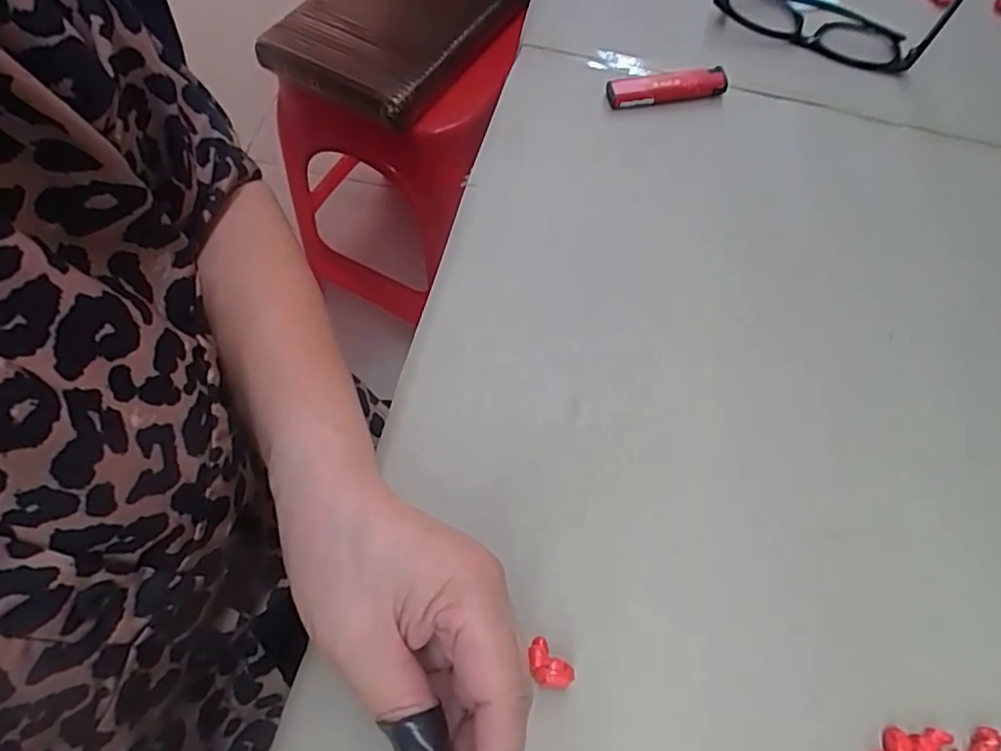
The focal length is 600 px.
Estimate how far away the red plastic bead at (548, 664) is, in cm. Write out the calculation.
Endpoints: (529, 645), (569, 686)
Physical size ~ 2.3 cm
Apparent size = sqrt((569 - 529)**2 + (686 - 645)**2) = 57 px
Depth = focal length * physical size / apparent size = 600 * 2.3 / 57 = 24.2 cm
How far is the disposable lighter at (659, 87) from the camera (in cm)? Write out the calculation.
Endpoints: (606, 95), (727, 80)
Physical size ~ 7.8 cm
Apparent size = sqrt((727 - 606)**2 + (95 - 80)**2) = 122 px
Depth = focal length * physical size / apparent size = 600 * 7.8 / 122 = 38.4 cm
